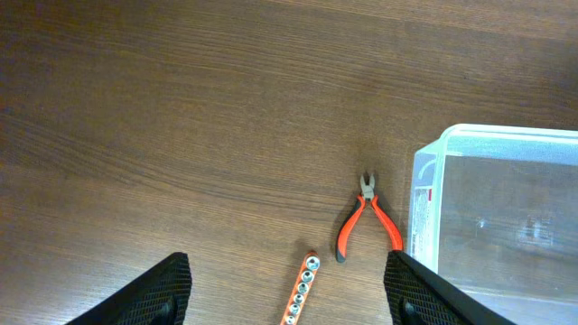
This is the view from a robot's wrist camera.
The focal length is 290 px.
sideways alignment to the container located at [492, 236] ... right by 25 cm
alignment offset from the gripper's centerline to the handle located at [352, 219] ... right by 7 cm, down by 14 cm
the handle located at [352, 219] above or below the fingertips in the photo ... above
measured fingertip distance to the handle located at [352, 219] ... 27 cm
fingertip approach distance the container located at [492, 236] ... 21 cm
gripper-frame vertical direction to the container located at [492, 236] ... down
